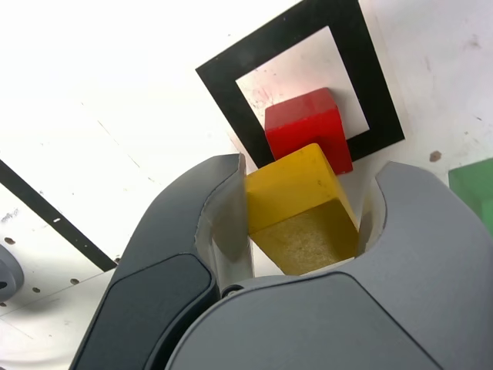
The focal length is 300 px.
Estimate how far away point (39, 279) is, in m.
0.306
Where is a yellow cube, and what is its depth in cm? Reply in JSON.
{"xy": [300, 243], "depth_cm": 12.6}
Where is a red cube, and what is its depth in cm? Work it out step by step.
Pixel: (305, 119)
Opposite edges: (270, 147), (342, 128)
Span in pixels = sqrt((342 - 270)^2 + (147 - 128)^2) = 74 px
Real span ≈ 3.9 cm
Depth = focal length * real span / span in pixels = 300 * 3.9 / 74 = 15.8 cm
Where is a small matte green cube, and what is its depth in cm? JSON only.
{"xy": [471, 181], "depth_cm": 19.7}
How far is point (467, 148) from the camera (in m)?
0.200
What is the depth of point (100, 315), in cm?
6.5
